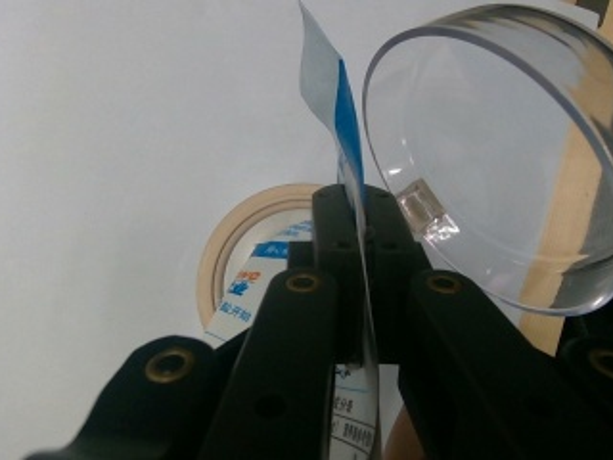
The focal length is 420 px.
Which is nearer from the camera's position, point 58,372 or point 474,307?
point 474,307

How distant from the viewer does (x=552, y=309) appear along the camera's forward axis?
0.103 m

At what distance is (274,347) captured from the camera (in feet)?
0.204

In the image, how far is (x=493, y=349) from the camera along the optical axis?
59 mm

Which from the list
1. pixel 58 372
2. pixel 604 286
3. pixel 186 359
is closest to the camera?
pixel 186 359

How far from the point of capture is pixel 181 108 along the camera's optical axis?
257 mm

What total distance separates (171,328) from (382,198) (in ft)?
0.578

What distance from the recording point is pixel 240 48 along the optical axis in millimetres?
258

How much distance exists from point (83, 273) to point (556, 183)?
0.289 meters

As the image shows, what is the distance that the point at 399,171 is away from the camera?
0.136 m

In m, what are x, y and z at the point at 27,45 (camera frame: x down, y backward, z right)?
(-0.114, -0.261, -0.172)

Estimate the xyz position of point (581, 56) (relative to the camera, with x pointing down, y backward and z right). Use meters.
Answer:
(-0.030, -0.071, 0.048)

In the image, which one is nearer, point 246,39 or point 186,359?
point 186,359

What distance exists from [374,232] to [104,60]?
0.239 m

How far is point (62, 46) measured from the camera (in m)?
0.260

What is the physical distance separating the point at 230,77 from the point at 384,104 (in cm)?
16.6

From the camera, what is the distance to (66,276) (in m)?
0.252
